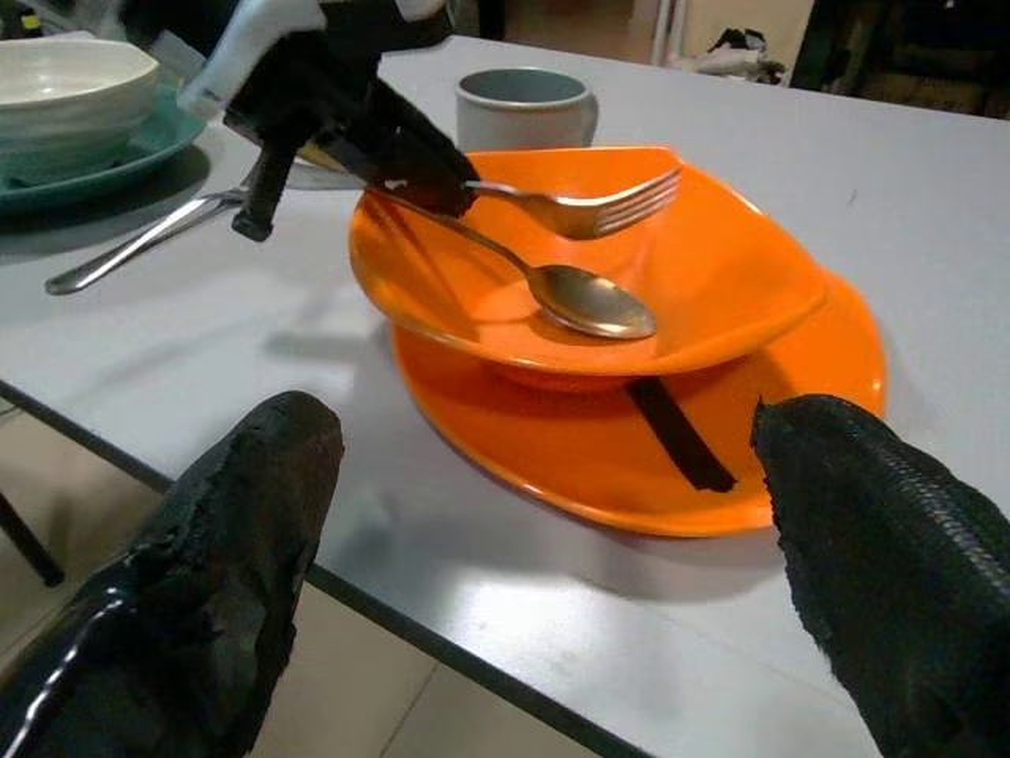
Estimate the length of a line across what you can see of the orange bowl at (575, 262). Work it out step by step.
True size ≈ 17.6 cm
Edge pixels: (354, 267), (812, 258)
Apparent size = √((812 - 354)² + (267 - 258)²) = 458 px
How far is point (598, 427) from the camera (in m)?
0.250
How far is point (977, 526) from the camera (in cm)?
6.2
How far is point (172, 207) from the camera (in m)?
0.398
